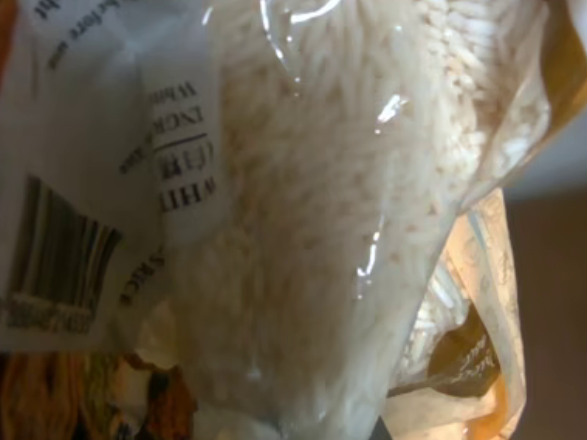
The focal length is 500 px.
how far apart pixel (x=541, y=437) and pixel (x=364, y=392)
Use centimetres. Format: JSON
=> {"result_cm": 48}
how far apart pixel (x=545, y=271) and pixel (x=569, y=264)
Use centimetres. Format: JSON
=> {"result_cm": 3}
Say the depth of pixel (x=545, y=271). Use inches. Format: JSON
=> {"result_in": 21}
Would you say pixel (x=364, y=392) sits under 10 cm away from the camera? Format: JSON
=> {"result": true}
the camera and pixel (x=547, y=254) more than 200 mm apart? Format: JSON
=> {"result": true}
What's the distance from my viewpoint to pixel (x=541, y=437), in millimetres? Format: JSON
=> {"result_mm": 462}
